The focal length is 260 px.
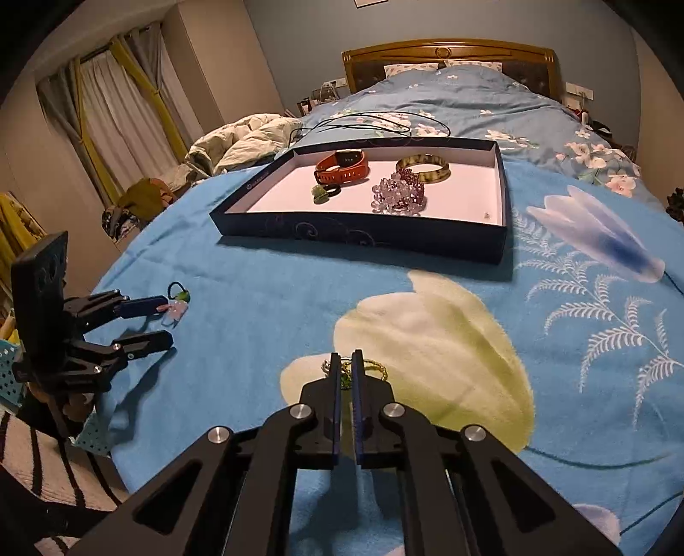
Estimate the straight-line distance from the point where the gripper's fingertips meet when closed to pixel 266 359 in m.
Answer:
0.057

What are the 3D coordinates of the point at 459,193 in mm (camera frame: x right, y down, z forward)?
(112, -99, 223)

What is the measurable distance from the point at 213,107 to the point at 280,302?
266.7 centimetres

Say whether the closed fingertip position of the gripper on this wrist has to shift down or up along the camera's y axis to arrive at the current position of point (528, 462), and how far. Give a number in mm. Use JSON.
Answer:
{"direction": "down", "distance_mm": 39}

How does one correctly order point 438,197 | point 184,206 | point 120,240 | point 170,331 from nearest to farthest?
1. point 170,331
2. point 438,197
3. point 184,206
4. point 120,240

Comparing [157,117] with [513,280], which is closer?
[513,280]

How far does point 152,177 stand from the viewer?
184.3 centimetres

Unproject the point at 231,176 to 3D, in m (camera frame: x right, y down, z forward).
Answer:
(-0.226, -0.242, 0.456)

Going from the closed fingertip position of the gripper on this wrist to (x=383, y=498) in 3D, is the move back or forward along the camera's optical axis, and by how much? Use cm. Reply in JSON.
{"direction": "back", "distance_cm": 3.9}

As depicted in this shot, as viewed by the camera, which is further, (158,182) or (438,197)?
(158,182)

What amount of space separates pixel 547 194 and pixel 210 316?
1.123 ft

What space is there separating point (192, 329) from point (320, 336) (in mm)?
118

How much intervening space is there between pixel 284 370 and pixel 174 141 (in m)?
2.801

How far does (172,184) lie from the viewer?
5.756 feet

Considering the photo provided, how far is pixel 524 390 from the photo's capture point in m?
0.102

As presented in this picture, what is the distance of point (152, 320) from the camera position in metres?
0.217

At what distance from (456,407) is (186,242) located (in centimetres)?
36.0

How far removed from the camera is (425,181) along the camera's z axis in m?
0.248

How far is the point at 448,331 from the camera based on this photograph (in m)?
0.137

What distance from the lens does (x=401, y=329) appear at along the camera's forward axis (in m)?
0.147

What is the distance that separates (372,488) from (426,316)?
0.321 feet

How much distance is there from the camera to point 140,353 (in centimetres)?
15.6

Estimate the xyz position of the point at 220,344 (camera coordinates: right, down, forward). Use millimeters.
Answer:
(-90, 35, 176)

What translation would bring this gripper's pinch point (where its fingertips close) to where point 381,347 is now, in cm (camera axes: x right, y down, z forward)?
(2.0, -0.8, 1.4)

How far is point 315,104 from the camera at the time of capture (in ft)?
6.645

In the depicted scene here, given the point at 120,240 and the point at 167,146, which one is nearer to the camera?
the point at 120,240

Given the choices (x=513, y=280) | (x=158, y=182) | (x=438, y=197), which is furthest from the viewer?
(x=158, y=182)
